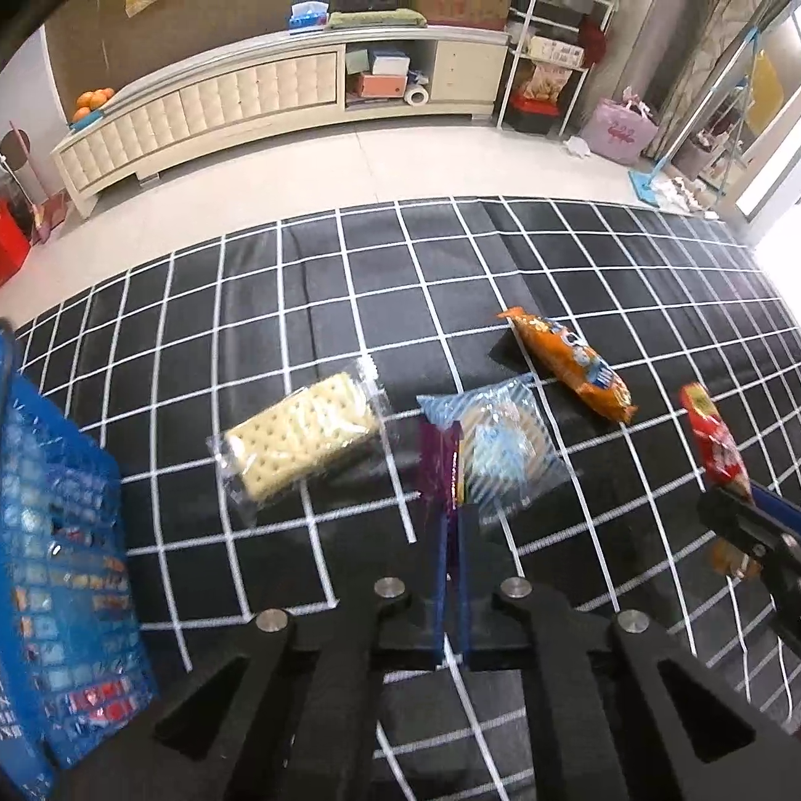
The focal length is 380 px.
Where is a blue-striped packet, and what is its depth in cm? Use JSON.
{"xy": [506, 450], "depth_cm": 19.4}
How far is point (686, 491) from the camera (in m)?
0.224
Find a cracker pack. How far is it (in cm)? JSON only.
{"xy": [300, 438], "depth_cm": 18.7}
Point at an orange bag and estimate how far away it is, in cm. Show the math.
Position in the image: (574, 364)
Opposite edges: (555, 378), (588, 343)
Span in the image = √((588 − 555)² + (378 − 343)²) = 48 px
Real span ≈ 3.0 cm
Depth = focal length × real span ÷ span in the image = 380 × 3.0 ÷ 48 = 23.8 cm
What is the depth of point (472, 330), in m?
0.247
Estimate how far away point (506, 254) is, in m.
0.282
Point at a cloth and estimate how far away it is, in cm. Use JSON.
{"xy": [630, 259], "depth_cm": 30.8}
